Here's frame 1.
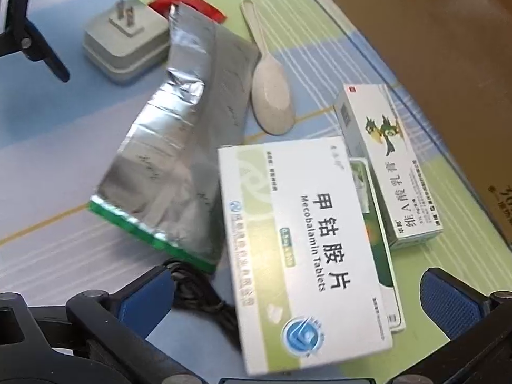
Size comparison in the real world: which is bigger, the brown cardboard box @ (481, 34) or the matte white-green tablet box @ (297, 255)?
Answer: The brown cardboard box.
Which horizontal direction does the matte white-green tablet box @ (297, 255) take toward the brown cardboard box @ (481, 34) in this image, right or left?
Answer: Right.
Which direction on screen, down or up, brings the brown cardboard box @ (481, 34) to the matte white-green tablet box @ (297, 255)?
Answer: Down.
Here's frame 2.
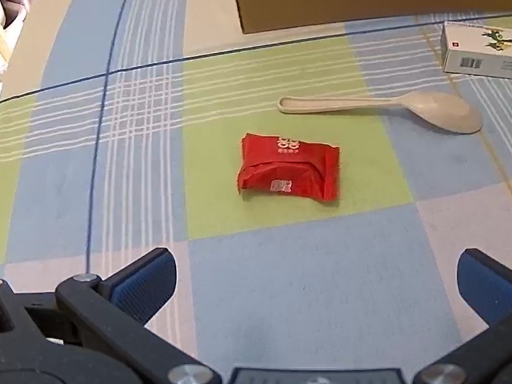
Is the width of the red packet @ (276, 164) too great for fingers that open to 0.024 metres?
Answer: Yes.
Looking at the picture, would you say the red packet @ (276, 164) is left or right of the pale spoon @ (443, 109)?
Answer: Left.
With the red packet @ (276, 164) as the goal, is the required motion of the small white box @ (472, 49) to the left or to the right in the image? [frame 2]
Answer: Left.
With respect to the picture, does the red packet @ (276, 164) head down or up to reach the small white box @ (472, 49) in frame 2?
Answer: Up.
